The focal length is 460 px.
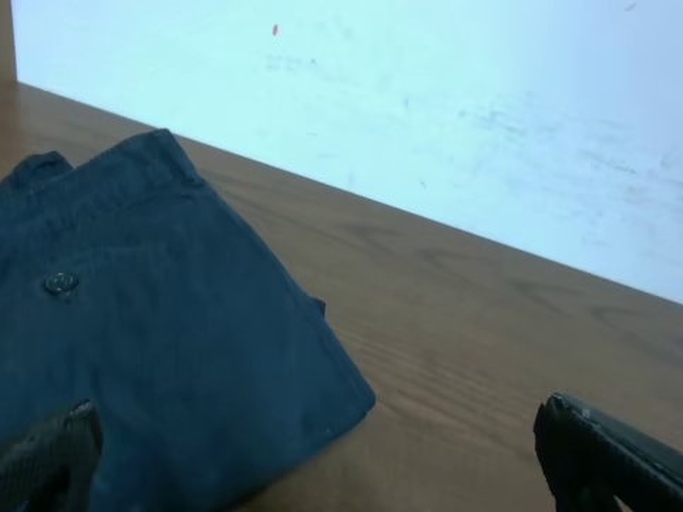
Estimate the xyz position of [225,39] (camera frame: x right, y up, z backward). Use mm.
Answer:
(-145, 270, -566)

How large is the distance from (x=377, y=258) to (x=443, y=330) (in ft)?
0.374

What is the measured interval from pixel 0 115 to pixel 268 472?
0.554 metres

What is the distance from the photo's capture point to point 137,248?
0.867 ft

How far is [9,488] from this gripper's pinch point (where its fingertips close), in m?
0.053

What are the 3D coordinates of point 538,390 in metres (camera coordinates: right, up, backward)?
(0.165, -0.113, -0.394)

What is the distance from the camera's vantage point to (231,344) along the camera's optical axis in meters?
0.241

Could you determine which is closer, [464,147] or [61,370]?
[61,370]

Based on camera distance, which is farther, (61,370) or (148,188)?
(148,188)

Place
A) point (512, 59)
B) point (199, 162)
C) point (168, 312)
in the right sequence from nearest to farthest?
1. point (168, 312)
2. point (512, 59)
3. point (199, 162)

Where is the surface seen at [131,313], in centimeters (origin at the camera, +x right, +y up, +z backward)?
(-10.6, -2.9, -22.8)

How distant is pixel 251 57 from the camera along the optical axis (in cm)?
57.1

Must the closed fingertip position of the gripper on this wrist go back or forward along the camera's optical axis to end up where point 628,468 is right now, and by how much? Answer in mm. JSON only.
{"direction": "back", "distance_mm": 24}

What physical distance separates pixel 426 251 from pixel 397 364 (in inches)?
8.12

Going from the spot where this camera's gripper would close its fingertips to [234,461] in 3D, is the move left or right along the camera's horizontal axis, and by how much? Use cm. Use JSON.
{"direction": "left", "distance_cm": 4.6}

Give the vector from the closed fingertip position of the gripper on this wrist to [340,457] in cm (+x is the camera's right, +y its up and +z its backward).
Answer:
(0.5, -9.0, -19.0)

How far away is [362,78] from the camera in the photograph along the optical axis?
0.560 m

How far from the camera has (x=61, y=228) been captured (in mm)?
281

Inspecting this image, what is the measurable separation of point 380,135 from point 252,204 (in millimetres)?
188

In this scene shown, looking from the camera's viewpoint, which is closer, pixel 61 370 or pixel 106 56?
pixel 61 370

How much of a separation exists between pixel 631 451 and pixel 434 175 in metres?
0.550

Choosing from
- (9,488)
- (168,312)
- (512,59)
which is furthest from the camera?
(512,59)

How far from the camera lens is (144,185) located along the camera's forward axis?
0.308 m

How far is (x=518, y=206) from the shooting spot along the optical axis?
0.599 m

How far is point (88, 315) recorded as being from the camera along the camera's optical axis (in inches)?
8.56

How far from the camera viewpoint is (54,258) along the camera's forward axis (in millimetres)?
250

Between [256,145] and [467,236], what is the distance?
12.04 inches
